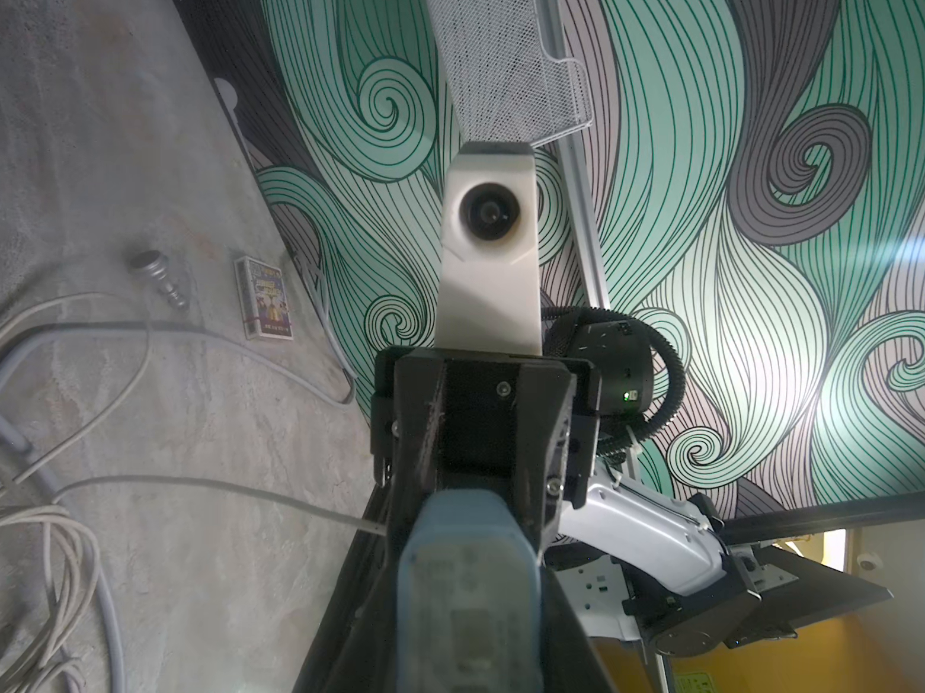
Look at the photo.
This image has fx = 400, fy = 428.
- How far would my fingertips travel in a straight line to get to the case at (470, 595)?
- 1.7 cm.
